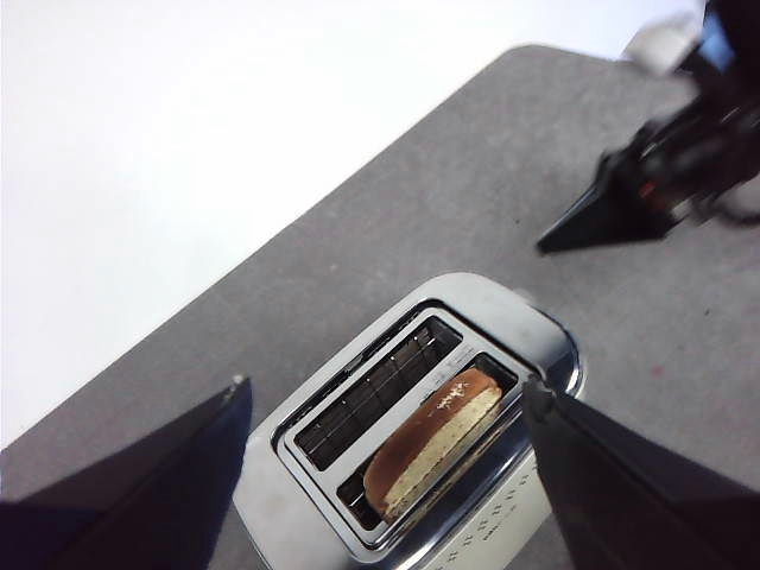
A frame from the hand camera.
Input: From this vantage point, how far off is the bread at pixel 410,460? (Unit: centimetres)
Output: 31.0 cm or so.
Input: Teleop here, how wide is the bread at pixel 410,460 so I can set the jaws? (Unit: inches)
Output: Probably around 1.3 in.
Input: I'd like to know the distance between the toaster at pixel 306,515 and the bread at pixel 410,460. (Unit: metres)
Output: 0.088 m or so.
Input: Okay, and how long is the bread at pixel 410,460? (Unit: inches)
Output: Somewhere around 4.2 in.
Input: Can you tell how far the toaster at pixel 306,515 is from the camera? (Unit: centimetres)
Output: That's 34.6 cm.
